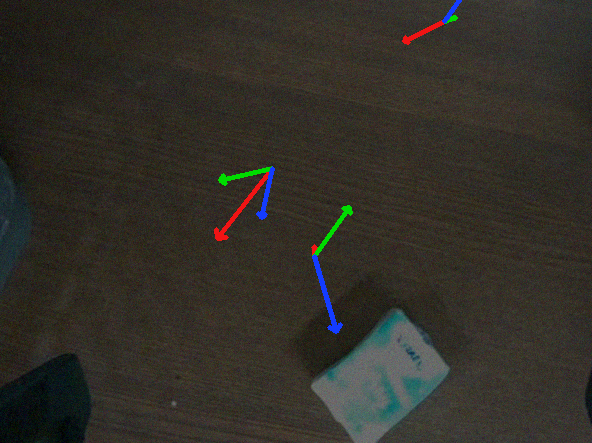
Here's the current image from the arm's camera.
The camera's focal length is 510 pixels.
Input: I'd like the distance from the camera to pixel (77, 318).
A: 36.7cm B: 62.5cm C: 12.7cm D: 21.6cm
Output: A: 36.7cm
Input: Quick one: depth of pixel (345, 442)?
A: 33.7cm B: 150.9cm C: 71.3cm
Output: A: 33.7cm
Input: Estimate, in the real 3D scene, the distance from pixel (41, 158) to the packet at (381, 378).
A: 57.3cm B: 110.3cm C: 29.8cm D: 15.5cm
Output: C: 29.8cm
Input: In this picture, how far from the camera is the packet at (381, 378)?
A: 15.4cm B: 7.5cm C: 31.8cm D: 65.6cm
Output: C: 31.8cm
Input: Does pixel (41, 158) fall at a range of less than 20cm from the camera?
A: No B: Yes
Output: A: No
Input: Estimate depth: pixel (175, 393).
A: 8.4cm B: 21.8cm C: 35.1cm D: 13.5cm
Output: C: 35.1cm
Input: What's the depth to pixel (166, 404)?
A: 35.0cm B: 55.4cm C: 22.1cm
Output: A: 35.0cm
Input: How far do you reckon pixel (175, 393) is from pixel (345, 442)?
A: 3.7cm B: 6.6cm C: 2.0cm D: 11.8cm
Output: D: 11.8cm
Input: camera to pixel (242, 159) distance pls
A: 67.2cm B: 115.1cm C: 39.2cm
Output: C: 39.2cm
